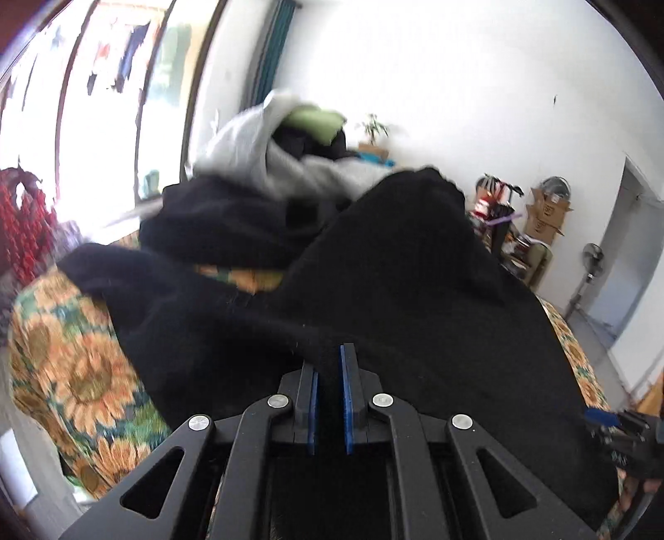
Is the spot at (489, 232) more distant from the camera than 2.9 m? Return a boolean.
false
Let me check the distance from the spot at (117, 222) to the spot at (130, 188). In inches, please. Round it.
13 in
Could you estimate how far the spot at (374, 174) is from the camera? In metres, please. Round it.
0.34 m
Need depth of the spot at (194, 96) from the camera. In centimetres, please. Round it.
165 cm
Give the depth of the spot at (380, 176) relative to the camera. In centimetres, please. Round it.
34 cm
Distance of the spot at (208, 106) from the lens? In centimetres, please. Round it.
178 cm
